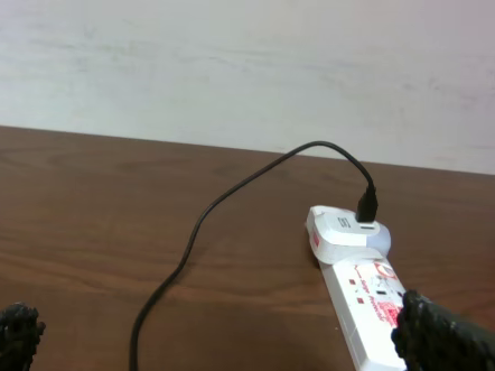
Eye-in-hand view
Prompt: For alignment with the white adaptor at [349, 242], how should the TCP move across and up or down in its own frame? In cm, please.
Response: Go 12.9 cm right and 10.1 cm down.

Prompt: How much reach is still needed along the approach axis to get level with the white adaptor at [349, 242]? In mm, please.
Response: The white adaptor at [349, 242]: 213 mm.

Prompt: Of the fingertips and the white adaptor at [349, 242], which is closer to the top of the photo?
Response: The white adaptor at [349, 242] is closer to the top edge than the fingertips.

